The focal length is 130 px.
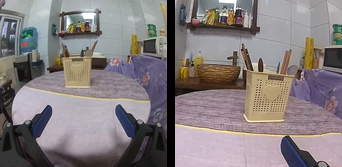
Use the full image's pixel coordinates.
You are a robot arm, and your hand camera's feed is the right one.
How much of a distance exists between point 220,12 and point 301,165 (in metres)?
1.481

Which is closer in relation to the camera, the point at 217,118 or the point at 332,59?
the point at 217,118

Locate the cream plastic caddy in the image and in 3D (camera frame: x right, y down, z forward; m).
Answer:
(267, 98), at (0.027, 0.044, 0.397)

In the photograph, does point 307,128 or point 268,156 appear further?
point 307,128

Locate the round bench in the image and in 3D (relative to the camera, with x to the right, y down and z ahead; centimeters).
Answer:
(218, 162), at (-6.6, 14.1, 19.9)

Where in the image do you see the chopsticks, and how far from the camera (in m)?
(285,61), 0.486 m

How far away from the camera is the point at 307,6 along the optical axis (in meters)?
1.515

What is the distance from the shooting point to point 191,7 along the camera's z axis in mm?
1181

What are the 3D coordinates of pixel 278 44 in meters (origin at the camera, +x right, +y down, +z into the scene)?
(0.246, -0.450, 1.500)

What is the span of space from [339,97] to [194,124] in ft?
3.068

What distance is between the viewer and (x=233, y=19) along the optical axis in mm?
1252

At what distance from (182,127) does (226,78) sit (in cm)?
74.9

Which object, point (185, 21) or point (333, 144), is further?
point (185, 21)

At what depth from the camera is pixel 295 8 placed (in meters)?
1.484

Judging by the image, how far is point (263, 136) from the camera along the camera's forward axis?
0.322 metres

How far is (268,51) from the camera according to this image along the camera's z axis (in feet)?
4.866

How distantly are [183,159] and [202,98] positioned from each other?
1.297 feet

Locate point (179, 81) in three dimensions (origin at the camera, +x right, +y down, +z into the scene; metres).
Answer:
(-0.622, -0.026, 0.928)

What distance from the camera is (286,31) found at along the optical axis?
1.499 m

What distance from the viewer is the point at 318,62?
1340 millimetres
